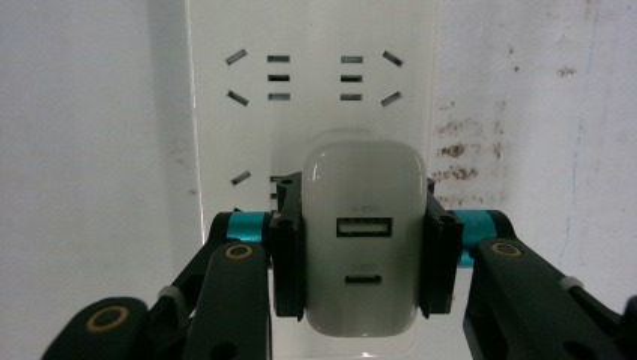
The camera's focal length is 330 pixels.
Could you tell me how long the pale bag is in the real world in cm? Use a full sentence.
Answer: I don't see any pale bag in this image.
